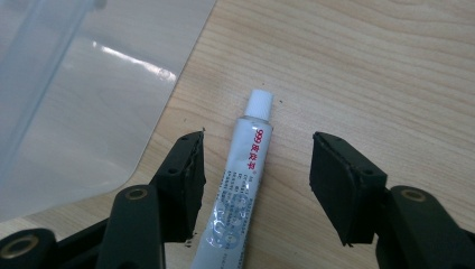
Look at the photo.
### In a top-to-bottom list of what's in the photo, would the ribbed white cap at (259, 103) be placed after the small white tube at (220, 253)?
no

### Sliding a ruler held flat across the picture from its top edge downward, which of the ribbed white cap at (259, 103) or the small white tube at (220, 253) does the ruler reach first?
the ribbed white cap

